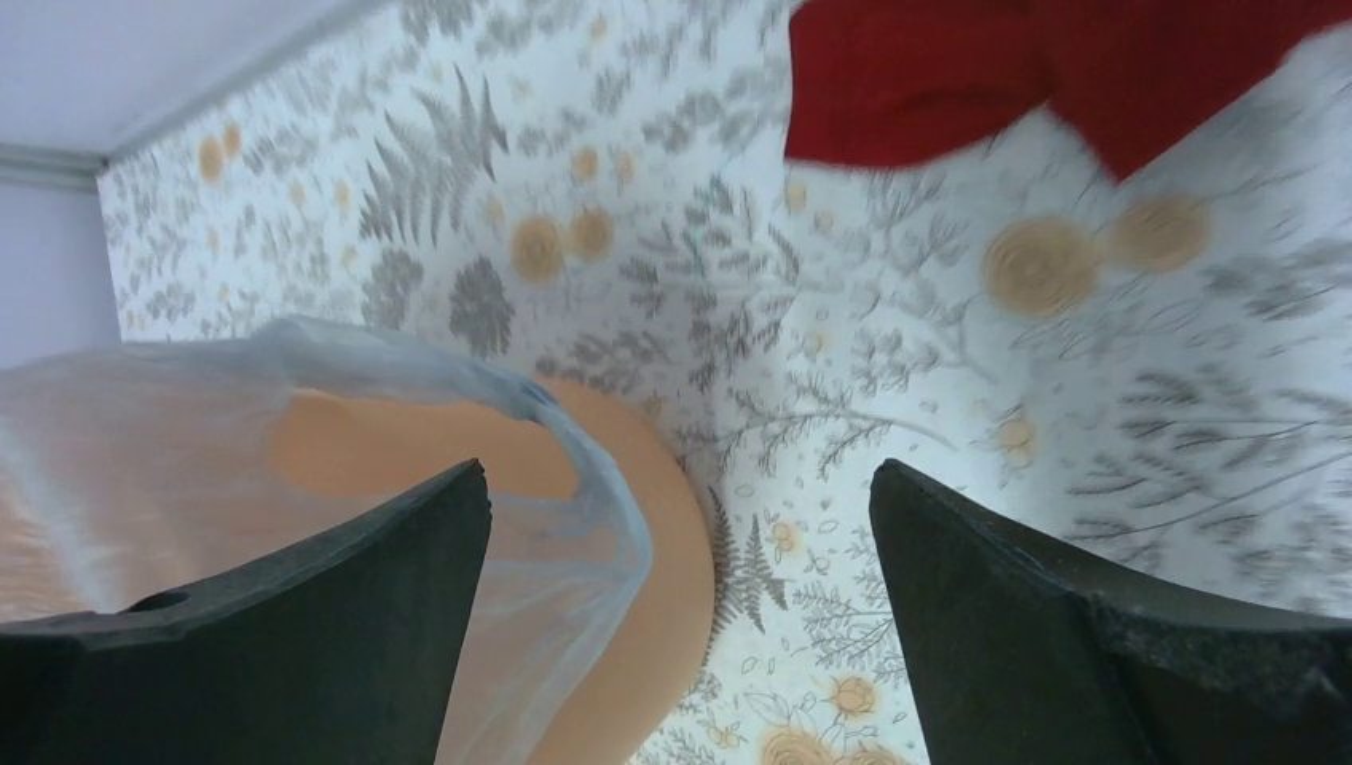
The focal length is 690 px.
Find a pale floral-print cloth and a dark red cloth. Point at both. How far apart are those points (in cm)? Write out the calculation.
Pale floral-print cloth: at (499, 182), depth ≈ 40.9 cm
Dark red cloth: at (922, 72), depth ≈ 25.9 cm
Gap across the image ≈ 19.9 cm
Depth gap = 40.9 - 25.9 = 15.0 cm
Distance = √(gap across the image² + depth gap²) = √(19.9² + 15.0²) = 24.9 cm
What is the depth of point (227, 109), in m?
0.561
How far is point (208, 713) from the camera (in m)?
0.062
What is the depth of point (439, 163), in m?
0.435
